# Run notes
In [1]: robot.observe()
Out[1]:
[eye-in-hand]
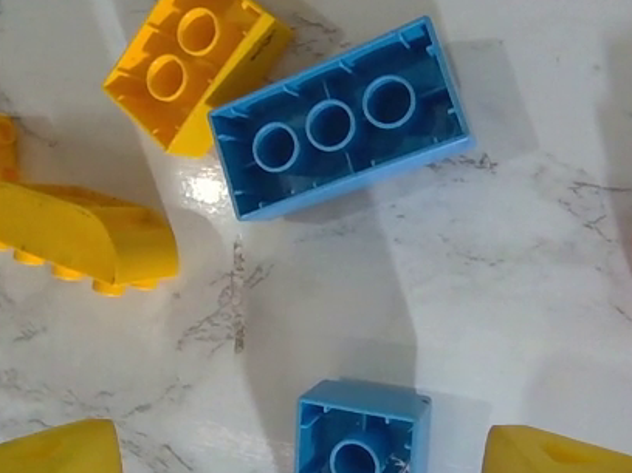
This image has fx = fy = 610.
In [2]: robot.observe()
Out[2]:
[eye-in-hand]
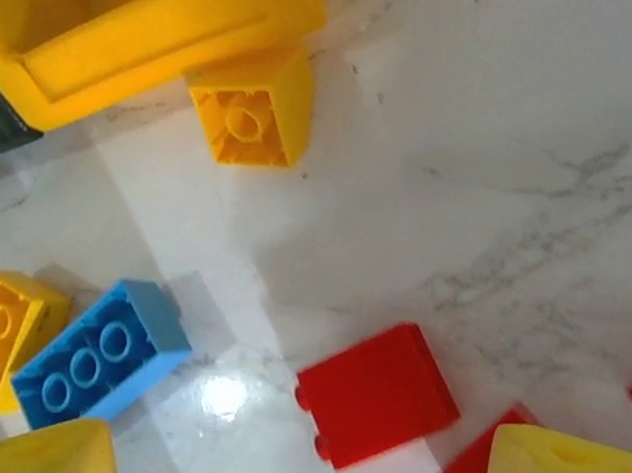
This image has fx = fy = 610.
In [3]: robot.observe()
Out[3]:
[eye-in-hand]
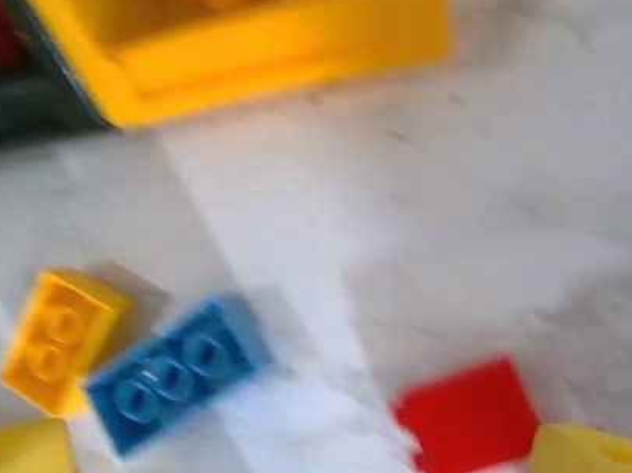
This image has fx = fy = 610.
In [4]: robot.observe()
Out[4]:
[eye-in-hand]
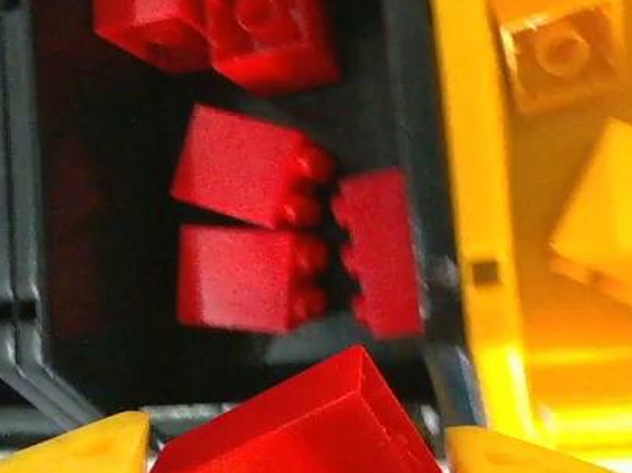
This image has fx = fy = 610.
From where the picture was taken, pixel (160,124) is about 22.8 cm away.
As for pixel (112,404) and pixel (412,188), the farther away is pixel (112,404).
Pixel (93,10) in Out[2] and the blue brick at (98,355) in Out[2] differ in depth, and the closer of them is the blue brick at (98,355) in Out[2].
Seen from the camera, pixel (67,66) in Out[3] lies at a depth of 19.7 cm.
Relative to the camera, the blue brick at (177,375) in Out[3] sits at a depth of 21.7 cm.
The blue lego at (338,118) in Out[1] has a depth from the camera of 16.1 cm.
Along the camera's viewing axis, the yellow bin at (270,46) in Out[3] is 19.2 cm out.
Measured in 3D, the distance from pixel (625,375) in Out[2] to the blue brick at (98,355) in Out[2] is 16.7 cm.
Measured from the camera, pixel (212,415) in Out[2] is 21.6 cm away.
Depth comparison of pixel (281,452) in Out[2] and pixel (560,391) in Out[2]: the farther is pixel (281,452) in Out[2].
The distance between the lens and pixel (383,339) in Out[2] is 18.0 cm.
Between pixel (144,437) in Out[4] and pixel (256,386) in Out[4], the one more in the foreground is pixel (144,437) in Out[4].
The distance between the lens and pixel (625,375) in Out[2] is 16.8 cm.
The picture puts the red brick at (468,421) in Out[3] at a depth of 19.6 cm.
